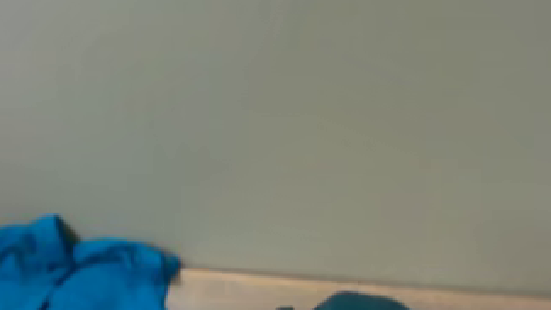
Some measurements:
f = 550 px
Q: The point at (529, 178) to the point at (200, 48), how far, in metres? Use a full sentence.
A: As the crow flies, the point at (529, 178) to the point at (200, 48) is 0.358 m.
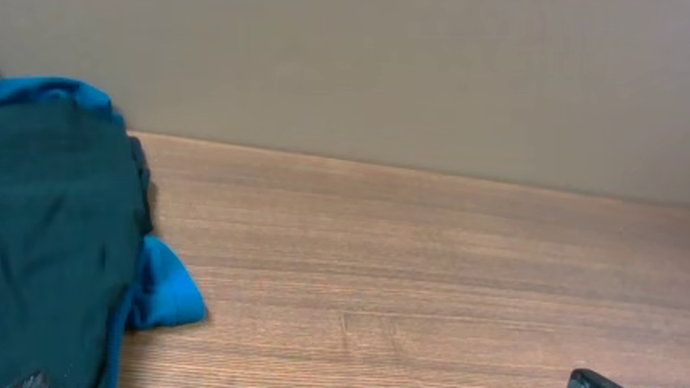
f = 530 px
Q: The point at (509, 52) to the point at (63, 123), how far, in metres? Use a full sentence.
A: As the crow flies, the point at (509, 52) to the point at (63, 123) is 0.471 m.
